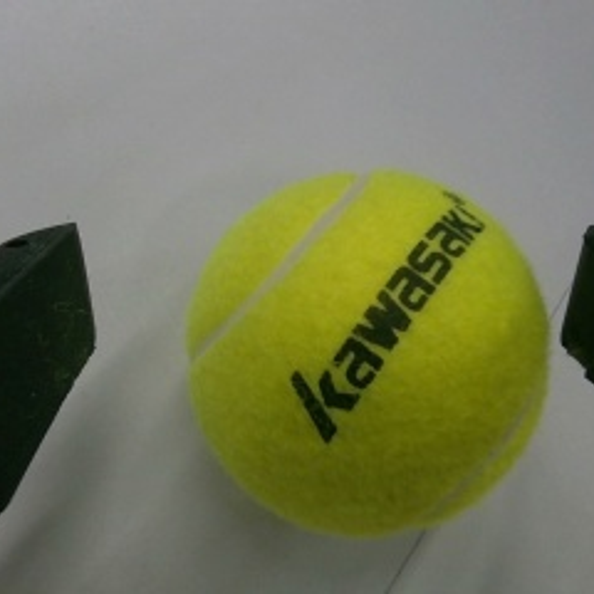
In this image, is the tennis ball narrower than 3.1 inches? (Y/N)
Y.
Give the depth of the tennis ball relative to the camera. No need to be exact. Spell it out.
Three inches.
